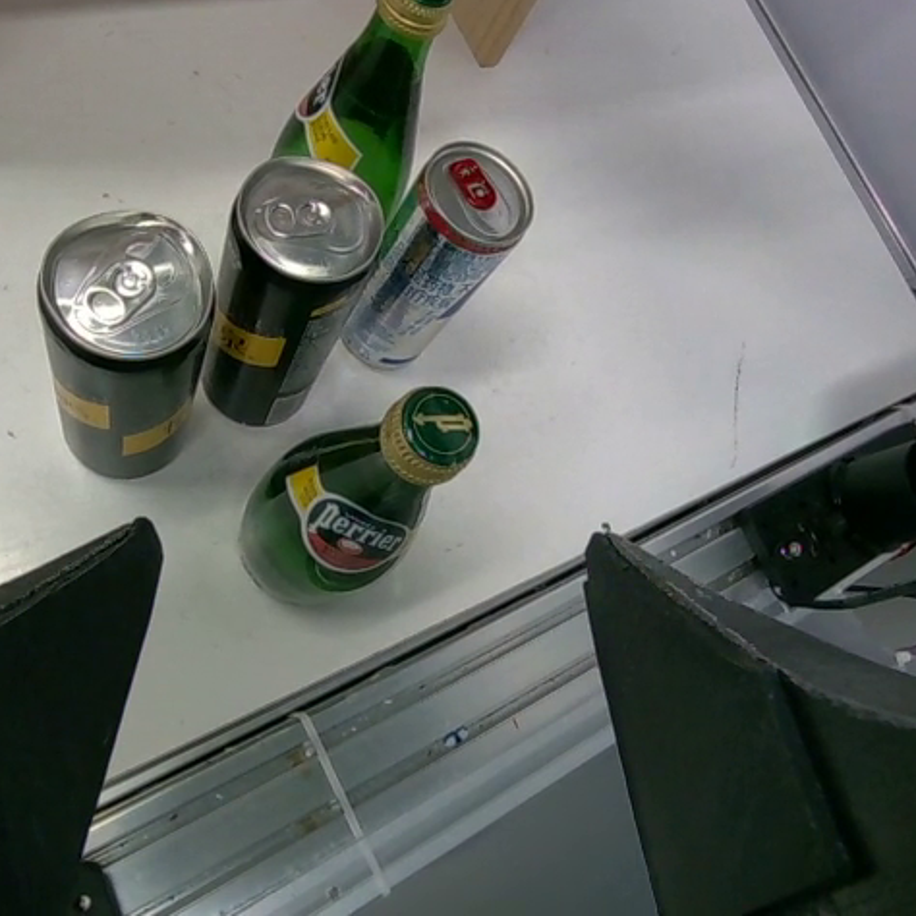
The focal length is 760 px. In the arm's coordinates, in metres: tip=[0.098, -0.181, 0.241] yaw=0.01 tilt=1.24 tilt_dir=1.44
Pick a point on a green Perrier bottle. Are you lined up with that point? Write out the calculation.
Green Perrier bottle: at (364, 501)
Where the gripper would land if it went straight down: (200, 645)
Gap right in the image ≈ 0.032 m
Gap up in the image ≈ 0.039 m
Image right, in the arm's axes = (cos(yaw), sin(yaw)) = (cos(0.01), sin(0.01)) = (1.000, 0.010)
Image up, in the arm's axes = (-sin(yaw), cos(yaw)) = (-0.010, 1.000)
Move = gap right × image right + gap up × image up = 0.032 × (1.000, 0.010) + 0.039 × (-0.010, 1.000) = (0.032, 0.039) m
New position = tip + move = (0.098, -0.181) + (0.032, 0.039) = (0.130, -0.142) m
Distance to move = √(0.032² + 0.039²) = 0.050 m
Lined up (within 0.02 m)? 0.050 ≥ 0.02, so no
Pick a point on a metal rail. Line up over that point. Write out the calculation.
Metal rail: at (422, 743)
Where the gripper would land if it went straight down: (200, 645)
Gap right in the image ≈ 0.113 m
Gap up in the image ≈ -0.043 m
Image right, in the arm's axes = (cos(yaw), sin(yaw)) = (cos(0.01), sin(0.01)) = (1.000, 0.010)
Image up, in the arm's axes = (-sin(yaw), cos(yaw)) = (-0.010, 1.000)
Move = gap right × image right + gap up × image up = 0.113 × (1.000, 0.010) + (-0.043) × (-0.010, 1.000) = (0.113, -0.042) m
New position = tip + move = (0.098, -0.181) + (0.113, -0.042) = (0.211, -0.223) m
Distance to move = √(0.113² + (-0.042)²) = 0.121 m
Already lined up (within 0.02 m)? 0.121 ≥ 0.02, so no
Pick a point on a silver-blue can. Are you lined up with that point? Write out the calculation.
Silver-blue can: at (441, 250)
Where the gripper would land if it went straight down: (200, 645)
Gap right in the image ≈ 0.071 m
Gap up in the image ≈ 0.160 m
Image right, in the arm's axes = (cos(yaw), sin(yaw)) = (cos(0.01), sin(0.01)) = (1.000, 0.010)
Image up, in the arm's axes = (-sin(yaw), cos(yaw)) = (-0.010, 1.000)
Move = gap right × image right + gap up × image up = 0.071 × (1.000, 0.010) + 0.160 × (-0.010, 1.000) = (0.069, 0.161) m
New position = tip + move = (0.098, -0.181) + (0.069, 0.161) = (0.167, -0.020) m
Distance to move = √(0.069² + 0.161²) = 0.175 m
Lined up (within 0.02 m)? 0.175 ≥ 0.02, so no
